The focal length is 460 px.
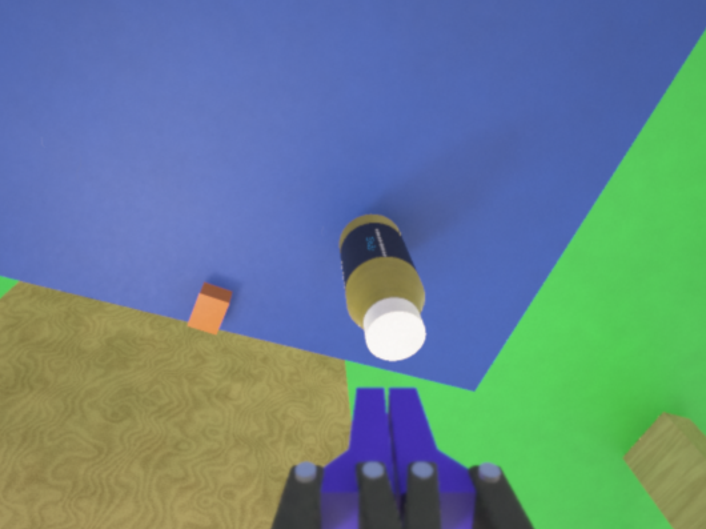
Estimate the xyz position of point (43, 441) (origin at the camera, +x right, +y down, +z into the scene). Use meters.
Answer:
(-0.351, 0.202, 0.526)

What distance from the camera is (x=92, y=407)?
1.925 feet

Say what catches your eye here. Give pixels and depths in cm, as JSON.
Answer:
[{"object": "block", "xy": [209, 308], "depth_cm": 32.5}, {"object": "bottle", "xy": [382, 287], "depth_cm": 24.3}]

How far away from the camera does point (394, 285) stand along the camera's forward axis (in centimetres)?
24.3

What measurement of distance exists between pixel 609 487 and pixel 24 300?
1962 mm

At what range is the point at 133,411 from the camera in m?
0.603

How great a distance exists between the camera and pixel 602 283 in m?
1.292

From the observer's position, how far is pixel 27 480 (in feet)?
1.587

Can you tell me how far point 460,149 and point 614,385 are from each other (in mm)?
1490

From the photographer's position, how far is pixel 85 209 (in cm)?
30.2

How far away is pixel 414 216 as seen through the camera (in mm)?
323

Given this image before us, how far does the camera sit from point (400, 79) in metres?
0.281

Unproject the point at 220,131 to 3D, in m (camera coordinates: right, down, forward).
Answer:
(-0.081, -0.081, 0.286)
